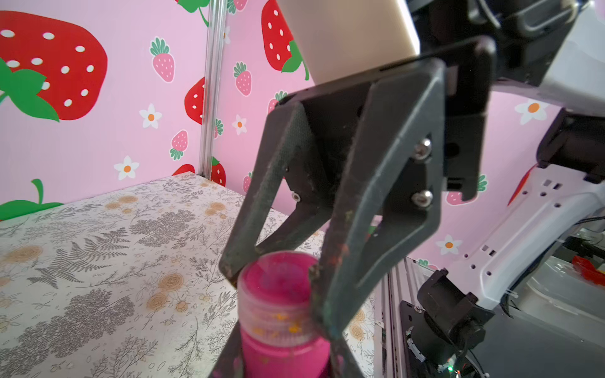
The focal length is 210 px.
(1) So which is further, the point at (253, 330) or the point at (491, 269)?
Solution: The point at (491, 269)
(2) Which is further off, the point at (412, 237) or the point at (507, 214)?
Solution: The point at (507, 214)
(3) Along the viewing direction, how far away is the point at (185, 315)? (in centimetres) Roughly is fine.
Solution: 35 centimetres
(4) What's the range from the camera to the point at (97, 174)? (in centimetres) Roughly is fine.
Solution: 54 centimetres
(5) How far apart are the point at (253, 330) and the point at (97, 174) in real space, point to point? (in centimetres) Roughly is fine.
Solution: 69 centimetres
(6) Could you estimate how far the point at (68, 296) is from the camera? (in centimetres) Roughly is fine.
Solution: 33 centimetres
